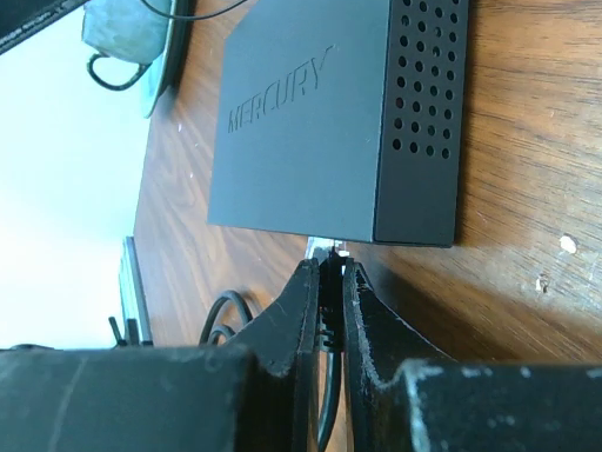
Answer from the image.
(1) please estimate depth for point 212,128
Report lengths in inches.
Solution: 14.0 inches from the camera.
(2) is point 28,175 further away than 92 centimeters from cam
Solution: No.
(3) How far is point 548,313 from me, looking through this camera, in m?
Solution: Approximately 0.095 meters.
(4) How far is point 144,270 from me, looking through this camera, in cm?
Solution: I'd say 61.2 centimeters.
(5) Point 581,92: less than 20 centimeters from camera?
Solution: Yes.
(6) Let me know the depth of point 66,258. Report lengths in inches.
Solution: Maybe 29.5 inches.
